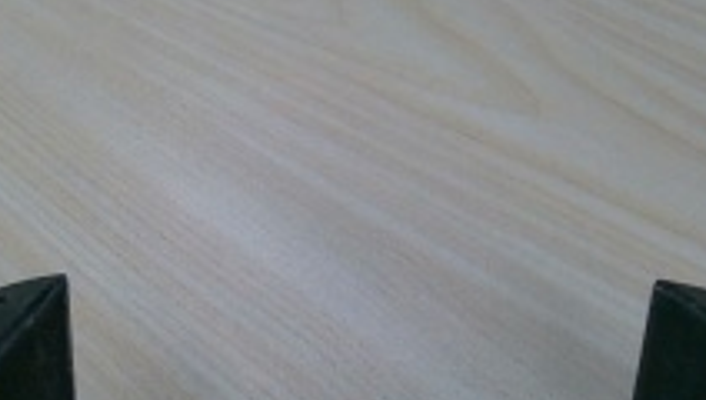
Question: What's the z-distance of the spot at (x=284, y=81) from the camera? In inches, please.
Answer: It's about 7.3 in away.

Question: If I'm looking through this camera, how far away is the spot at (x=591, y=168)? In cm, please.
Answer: I'd say 16.9 cm.

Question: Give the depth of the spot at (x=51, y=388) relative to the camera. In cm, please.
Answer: It's roughly 8.3 cm from the lens.

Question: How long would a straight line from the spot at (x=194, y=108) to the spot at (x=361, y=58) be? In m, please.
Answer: It's about 0.045 m.

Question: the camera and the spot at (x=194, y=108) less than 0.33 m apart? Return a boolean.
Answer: True

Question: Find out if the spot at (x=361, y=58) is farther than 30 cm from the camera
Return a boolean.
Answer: False

